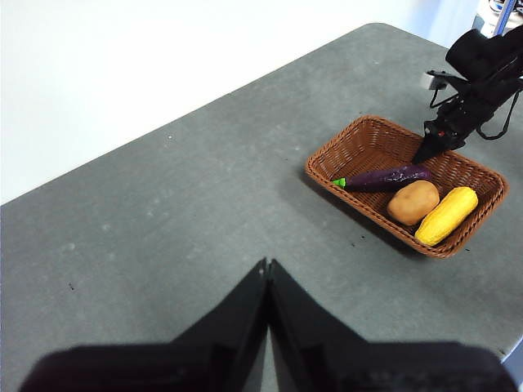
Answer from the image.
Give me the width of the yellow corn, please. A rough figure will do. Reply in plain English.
Measured across, the yellow corn comes to 4 centimetres.
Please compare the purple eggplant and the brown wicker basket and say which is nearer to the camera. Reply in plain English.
Between the purple eggplant and the brown wicker basket, the one closer to the camera is the purple eggplant.
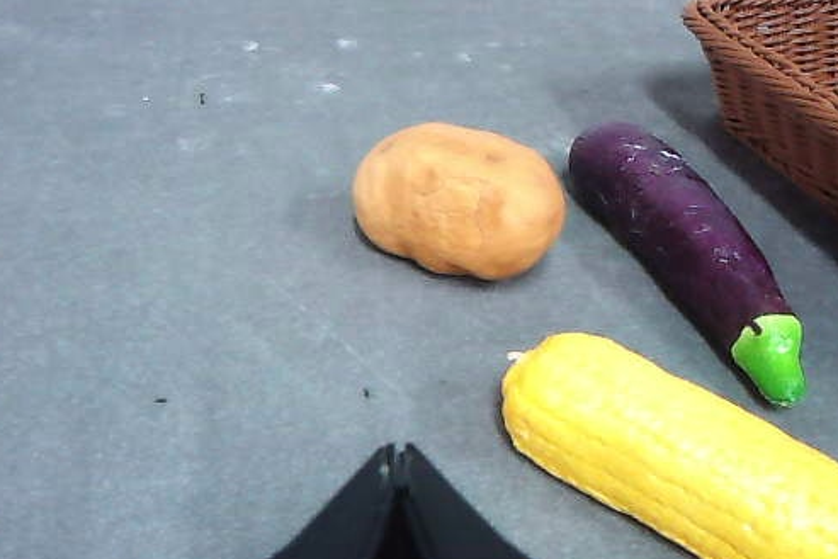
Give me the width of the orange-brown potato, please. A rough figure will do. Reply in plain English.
Measured across, the orange-brown potato comes to 6 centimetres.
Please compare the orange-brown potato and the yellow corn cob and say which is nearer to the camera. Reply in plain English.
Between the orange-brown potato and the yellow corn cob, the one closer to the camera is the yellow corn cob.
